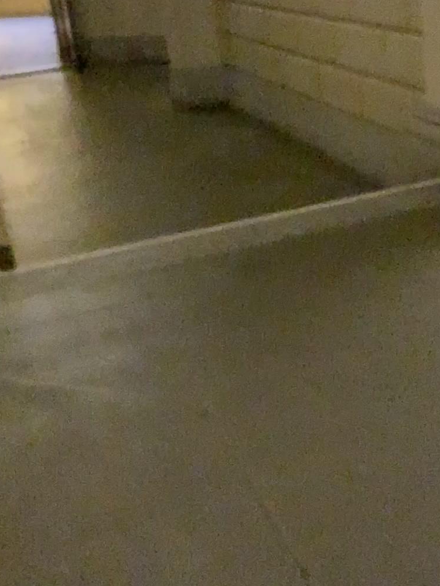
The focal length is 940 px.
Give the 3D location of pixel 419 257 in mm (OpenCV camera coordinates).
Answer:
(665, -117, 3113)

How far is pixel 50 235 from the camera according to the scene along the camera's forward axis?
4.27 meters

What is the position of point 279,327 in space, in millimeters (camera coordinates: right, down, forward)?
(172, 100, 2762)

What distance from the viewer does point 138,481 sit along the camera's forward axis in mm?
2123

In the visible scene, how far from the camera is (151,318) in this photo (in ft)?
9.63

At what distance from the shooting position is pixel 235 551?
1854 millimetres

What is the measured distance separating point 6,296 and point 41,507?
4.17ft

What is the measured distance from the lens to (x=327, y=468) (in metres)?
2.07

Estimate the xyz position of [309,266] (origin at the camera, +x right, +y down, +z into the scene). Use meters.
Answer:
(0.30, -0.09, 3.17)

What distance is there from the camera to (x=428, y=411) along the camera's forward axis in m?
2.22

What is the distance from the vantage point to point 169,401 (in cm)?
244

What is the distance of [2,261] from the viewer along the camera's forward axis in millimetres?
3875

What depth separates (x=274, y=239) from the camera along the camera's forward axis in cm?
344
